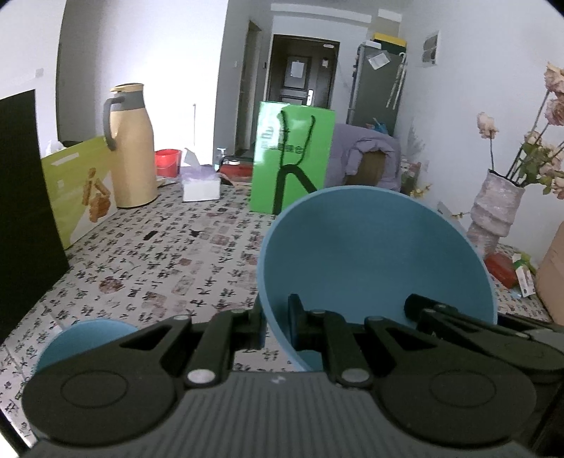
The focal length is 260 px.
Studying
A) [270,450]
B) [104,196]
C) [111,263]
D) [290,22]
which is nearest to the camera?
[270,450]

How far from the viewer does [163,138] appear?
114.58 inches

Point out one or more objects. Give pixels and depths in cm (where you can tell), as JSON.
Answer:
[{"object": "large blue bowl", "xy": [373, 267], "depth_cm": 20.7}, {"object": "green paper bag", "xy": [292, 158], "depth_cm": 60.9}, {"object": "green snack box", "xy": [81, 190], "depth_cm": 45.7}, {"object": "dark panel", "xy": [21, 211]}, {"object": "tan thermos jug", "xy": [132, 148], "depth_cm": 55.6}, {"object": "patterned table", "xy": [169, 267], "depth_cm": 45.5}]

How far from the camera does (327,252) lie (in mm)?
200

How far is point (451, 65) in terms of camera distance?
1360 millimetres

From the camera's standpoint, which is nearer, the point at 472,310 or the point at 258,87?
the point at 472,310

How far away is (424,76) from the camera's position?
1.90 metres

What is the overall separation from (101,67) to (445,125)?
13.312ft

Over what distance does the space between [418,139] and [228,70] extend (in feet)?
7.46

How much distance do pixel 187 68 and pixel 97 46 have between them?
5.462ft

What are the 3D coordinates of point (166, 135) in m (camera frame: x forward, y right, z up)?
(2.878, -1.385, 1.227)

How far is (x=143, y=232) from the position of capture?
537mm

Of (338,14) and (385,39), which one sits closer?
(385,39)

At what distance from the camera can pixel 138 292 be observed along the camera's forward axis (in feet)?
1.27

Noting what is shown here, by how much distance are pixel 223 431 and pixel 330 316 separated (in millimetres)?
65

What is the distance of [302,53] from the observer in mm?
4101

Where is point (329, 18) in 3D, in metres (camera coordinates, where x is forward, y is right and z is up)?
(3.509, 0.914, 3.924)

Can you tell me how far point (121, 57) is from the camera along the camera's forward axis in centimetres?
236.5
